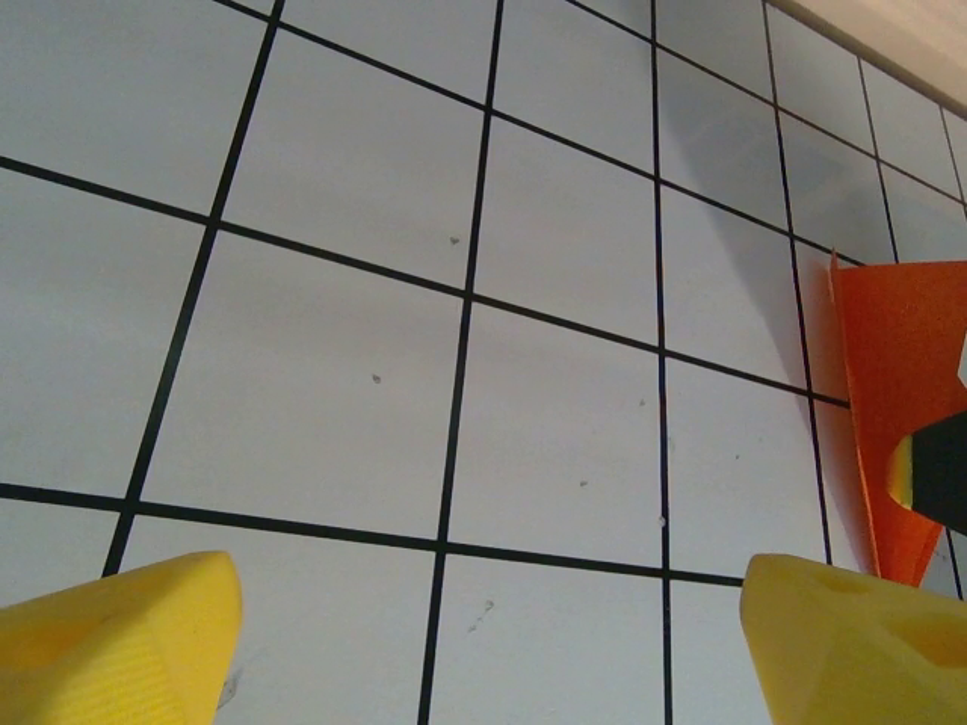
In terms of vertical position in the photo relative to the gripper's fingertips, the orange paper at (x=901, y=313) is further up.
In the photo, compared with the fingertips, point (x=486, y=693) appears lower.
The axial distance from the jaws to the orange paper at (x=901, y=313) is 23.5 cm.
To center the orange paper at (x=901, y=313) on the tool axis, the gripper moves 22.7 cm right and 4.6 cm down.
